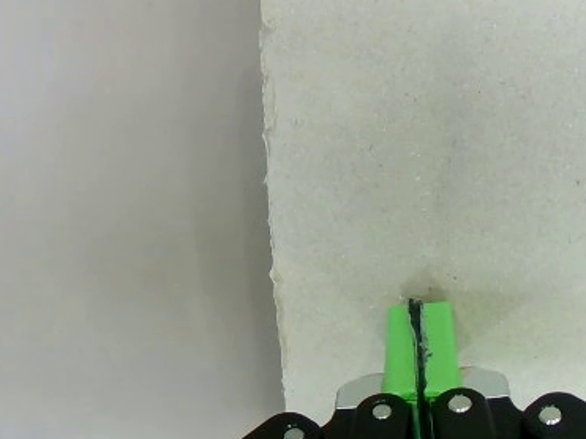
**Question:** What distance separates the spot at pixel (123, 255) from the camera?
**Answer:** From the look of it, the spot at pixel (123, 255) is 0.291 meters from the camera.

**Question:** Tell me if the spot at pixel (79, 207) is nearer to the camera than 0.4 meters. Return a boolean.
**Answer:** True

**Question:** The spot at pixel (490, 185) to the spot at pixel (446, 191), how far?
**Answer:** The Euclidean distance from the spot at pixel (490, 185) to the spot at pixel (446, 191) measures 0.011 meters.

**Question:** Give the 3D distance separating the spot at pixel (123, 255) and the spot at pixel (356, 270).
**Answer:** Measured in 3D, the distance from the spot at pixel (123, 255) to the spot at pixel (356, 270) is 0.181 meters.

**Question:** If you stretched a string from the spot at pixel (296, 127) straight to the spot at pixel (142, 229), how long would it be?
**Answer:** A straight line from the spot at pixel (296, 127) to the spot at pixel (142, 229) would be 0.172 meters long.

**Question:** The spot at pixel (296, 127) is less than 0.1 meters from camera, true? Return a boolean.
**Answer:** False

**Question:** In terms of distance from the camera, does the spot at pixel (142, 229) exceed the spot at pixel (446, 191)? Return a boolean.
**Answer:** True

**Question:** Could you estimate how far the spot at pixel (356, 270) is from the camera?
**Answer:** Relative to the camera, the spot at pixel (356, 270) sits at a depth of 0.143 meters.

